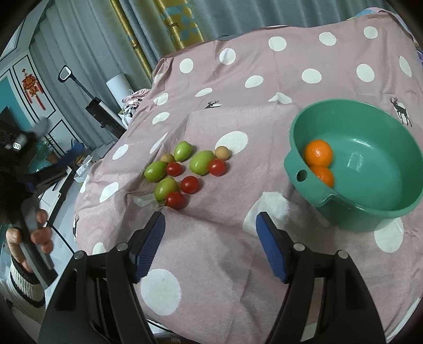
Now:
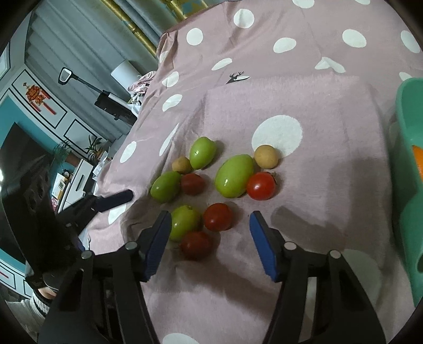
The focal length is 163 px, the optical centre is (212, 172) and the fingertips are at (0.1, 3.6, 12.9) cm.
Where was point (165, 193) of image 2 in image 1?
[154, 174]
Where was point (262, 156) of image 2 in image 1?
[219, 151]
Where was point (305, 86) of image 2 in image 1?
[255, 113]
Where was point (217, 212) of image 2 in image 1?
[189, 180]
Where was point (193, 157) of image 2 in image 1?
[176, 154]
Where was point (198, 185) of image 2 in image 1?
[178, 169]
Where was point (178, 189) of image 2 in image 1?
[164, 173]
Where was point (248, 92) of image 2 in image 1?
[217, 116]
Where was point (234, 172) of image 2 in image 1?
[201, 160]
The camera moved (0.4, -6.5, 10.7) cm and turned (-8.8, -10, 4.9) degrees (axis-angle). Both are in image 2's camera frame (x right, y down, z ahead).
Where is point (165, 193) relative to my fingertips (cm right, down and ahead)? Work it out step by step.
Same point in image 1: (154, 174)
Lens distortion: small
Without the rotation = (154, 174) rotated by (8.8, 10, -4.9) degrees = (183, 153)
Disparity in y = 153 - 193 = -40 px
Pixels from centre = 153 - 172 = -19 px
Depth = (focal length * move down - pixels from centre * move ahead) / disparity = (163 * (-6.5) - (-19) * 10.7) / (-40) = (-1059.5 - (-203.3)) / (-40) = -856.2 / (-40) = 21.4 cm
Right of the camera: about -6.5 cm
Down from the camera: about 2.9 cm
From the fingertips = (right, down, depth) - fingertips = (-6.5, 2.9, 21.4) - (0.1, 3.6, 12.9) = (-6.6, -0.7, 8.5) cm
Would the fingertips close on that exact spot? no
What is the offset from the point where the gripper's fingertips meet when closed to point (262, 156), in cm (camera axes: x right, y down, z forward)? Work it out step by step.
Same point in image 1: (219, 151)
Lens distortion: small
Without the rotation = (219, 151) rotated by (8.8, 10, -4.9) degrees = (246, 122)
Disparity in y = 122 - 156 = -34 px
Pixels from centre = 122 - 172 = -50 px
Depth = (focal length * move down - pixels from centre * move ahead) / disparity = (163 * (-6.5) - (-50) * 10.7) / (-34) = (-1059.5 - (-535)) / (-34) = -524.5 / (-34) = 15.4 cm
Right of the camera: about 4.9 cm
Down from the camera: about -1.6 cm
From the fingertips = (right, down, depth) - fingertips = (4.9, -1.6, 15.4) - (0.1, 3.6, 12.9) = (4.8, -5.2, 2.5) cm
Would the fingertips close on that exact spot? no
